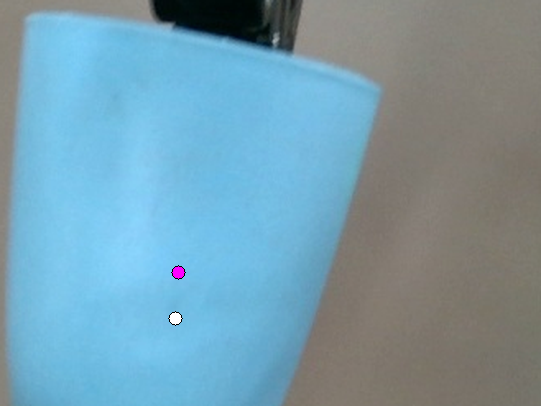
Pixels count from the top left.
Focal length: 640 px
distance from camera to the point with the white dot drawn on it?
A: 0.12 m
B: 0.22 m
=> A
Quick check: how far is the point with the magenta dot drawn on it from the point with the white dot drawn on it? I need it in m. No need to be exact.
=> 0.01 m.
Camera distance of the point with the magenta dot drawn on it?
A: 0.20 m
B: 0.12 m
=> B
